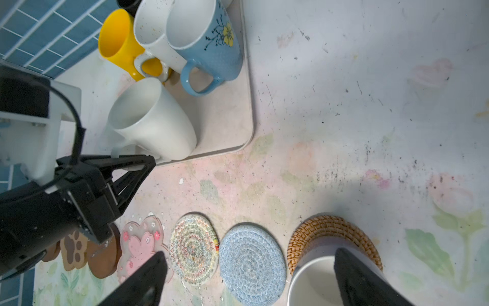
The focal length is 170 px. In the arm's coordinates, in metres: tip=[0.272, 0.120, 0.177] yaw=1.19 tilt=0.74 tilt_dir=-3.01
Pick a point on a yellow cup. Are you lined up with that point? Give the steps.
Yellow cup: pixel (118, 35)
Going straight down, the gripper lands at: (295, 216)
Error right in the image ≈ -0.275 m
Error up in the image ≈ 0.288 m
Image right, in the arm's axes = (cos(yaw), sin(yaw)) = (cos(1.19), sin(1.19)) = (0.372, 0.928)
Image up, in the arm's axes = (-sin(yaw), cos(yaw)) = (-0.928, 0.372)
Move = error right · image right + error up · image up = -0.275 · (0.372, 0.928) + 0.288 · (-0.928, 0.372) = (-0.370, -0.148) m
Target = tip + move = (0.272, 0.120) + (-0.370, -0.148) = (-0.098, -0.028) m
Length of the move = √((-0.370)² + (-0.148)²) = 0.399 m
Lined up (within 0.02 m)? 0.399 ≥ 0.02, so no
